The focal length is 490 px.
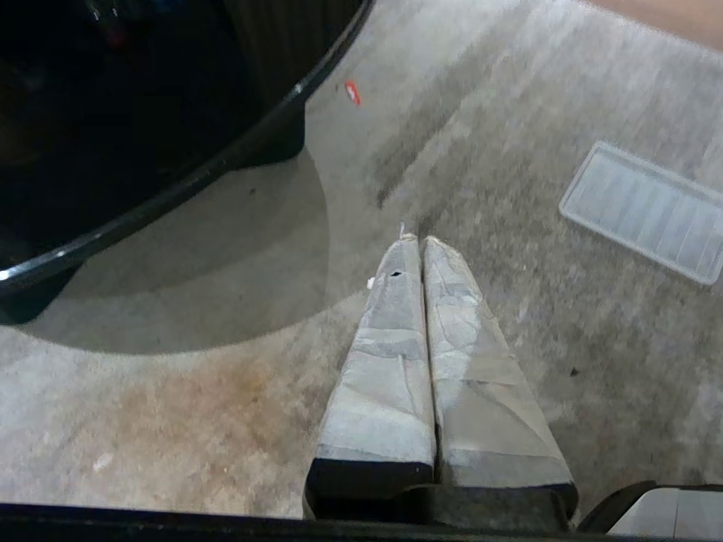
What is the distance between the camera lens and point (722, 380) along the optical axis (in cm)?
69.0

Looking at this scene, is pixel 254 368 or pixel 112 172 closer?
pixel 112 172

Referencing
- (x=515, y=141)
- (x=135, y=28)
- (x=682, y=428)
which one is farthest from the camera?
(x=515, y=141)

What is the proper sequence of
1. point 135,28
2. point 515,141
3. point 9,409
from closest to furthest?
1. point 135,28
2. point 9,409
3. point 515,141

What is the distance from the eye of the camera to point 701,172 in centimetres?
85.8

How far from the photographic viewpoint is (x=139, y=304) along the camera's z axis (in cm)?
78.8

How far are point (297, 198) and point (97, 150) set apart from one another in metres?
0.504

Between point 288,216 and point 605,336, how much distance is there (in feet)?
1.797

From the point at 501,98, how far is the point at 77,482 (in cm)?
96.0

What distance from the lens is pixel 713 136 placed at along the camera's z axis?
894 mm

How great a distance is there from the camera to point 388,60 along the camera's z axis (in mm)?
1018

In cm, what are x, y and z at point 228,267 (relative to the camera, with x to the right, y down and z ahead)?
(-22.0, -0.5, 81.0)

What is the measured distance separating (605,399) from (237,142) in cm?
61.4

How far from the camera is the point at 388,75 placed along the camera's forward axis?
99.7 cm

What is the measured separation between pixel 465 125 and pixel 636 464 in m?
0.634

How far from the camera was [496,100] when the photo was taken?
95.4 cm

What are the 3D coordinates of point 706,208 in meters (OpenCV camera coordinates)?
(0.593, -0.107, 0.821)

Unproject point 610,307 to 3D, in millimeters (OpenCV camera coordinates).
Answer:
(387, 57, 748)

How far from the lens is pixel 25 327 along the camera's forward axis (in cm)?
77.9

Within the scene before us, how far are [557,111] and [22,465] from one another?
1.061 meters

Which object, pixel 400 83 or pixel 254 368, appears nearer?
pixel 254 368

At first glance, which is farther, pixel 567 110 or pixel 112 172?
pixel 567 110

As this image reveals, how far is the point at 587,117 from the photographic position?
0.927 metres
